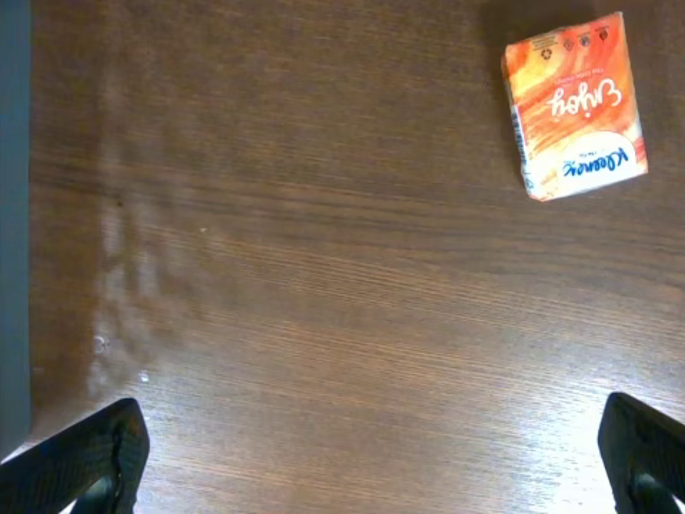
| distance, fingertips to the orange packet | 188 millimetres |
